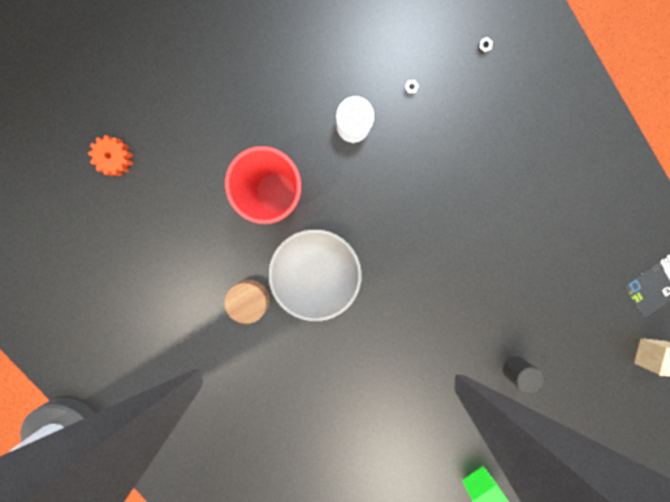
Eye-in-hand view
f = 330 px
camera to the bowl at (315, 275) distance pls
Answer in m. Answer in a sentence.
The distance between the lens and the bowl at (315, 275) is 0.418 m.
camera to the gear at (104, 156) distance pls
Answer in m. Answer in a sentence.
The distance between the lens and the gear at (104, 156) is 0.396 m.
camera to the cup at (263, 185) distance pls
Answer in m. Answer in a sentence.
The distance between the lens and the cup at (263, 185) is 0.408 m.
camera to the cylinder at (246, 302) distance pls
Answer in m. Answer in a sentence.
The distance between the lens and the cylinder at (246, 302) is 0.400 m.
camera to the nut at (411, 91) distance pls
Answer in m. Answer in a sentence.
The distance between the lens and the nut at (411, 91) is 0.400 m.
camera to point (608, 424) distance pls
Answer in m. Answer in a sentence.
The distance between the lens and point (608, 424) is 0.444 m.
How far away does point (148, 50) sit from the point where this was shot (m)? Answer in a sentence.
The estimated depth of point (148, 50) from the camera is 0.399 m.
How much distance lies between the gear at (104, 156) and point (34, 24), point to point (m)? Answer in a sentence.
The gear at (104, 156) and point (34, 24) are 0.161 m apart.
